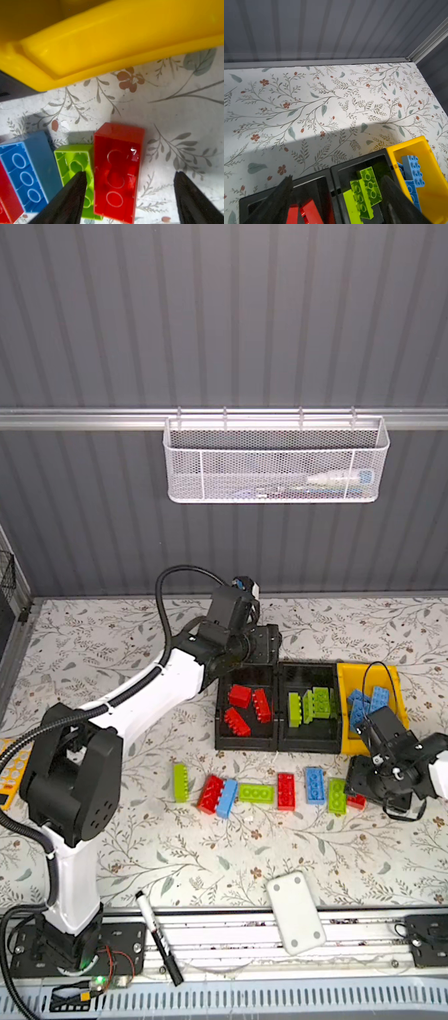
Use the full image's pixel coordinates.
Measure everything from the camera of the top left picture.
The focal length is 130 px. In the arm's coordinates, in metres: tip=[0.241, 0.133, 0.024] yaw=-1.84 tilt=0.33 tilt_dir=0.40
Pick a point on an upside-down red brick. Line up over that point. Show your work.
Upside-down red brick: pixel (116, 167)
Going straight down, the gripper lands at: (132, 179)
Gap right in the image ≈ -0.010 m
Gap up in the image ≈ 0.012 m
Image right, in the arm's axes = (cos(yaw), sin(yaw)) = (cos(-1.84), sin(-1.84)) = (-0.266, -0.964)
Image up, in the arm's axes = (-sin(yaw), cos(yaw)) = (0.964, -0.266)
Move = gap right · image right + gap up · image up = -0.010 · (-0.266, -0.964) + 0.012 · (0.964, -0.266) = (0.014, 0.006) m
Target = tip + move = (0.241, 0.133) + (0.014, 0.006) = (0.255, 0.139) m
Length of the move = √(0.014² + 0.006²) = 0.015 m
Already lined up (within 0.02 m)? 0.015 < 0.02, so yes
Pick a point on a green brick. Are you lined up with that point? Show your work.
Green brick: pixel (73, 160)
Going straight down, the gripper lands at: (132, 179)
Gap right in the image ≈ -0.052 m
Gap up in the image ≈ 0.004 m
Image right, in the arm's axes = (cos(yaw), sin(yaw)) = (cos(-1.84), sin(-1.84)) = (-0.266, -0.964)
Image up, in the arm's axes = (-sin(yaw), cos(yaw)) = (0.964, -0.266)
Move = gap right · image right + gap up · image up = -0.052 · (-0.266, -0.964) + 0.004 · (0.964, -0.266) = (0.018, 0.049) m
Target = tip + move = (0.241, 0.133) + (0.018, 0.049) = (0.259, 0.182) m
Length of the move = √(0.018² + 0.049²) = 0.052 m
Lined up (within 0.02 m)? 0.052 ≥ 0.02, so no
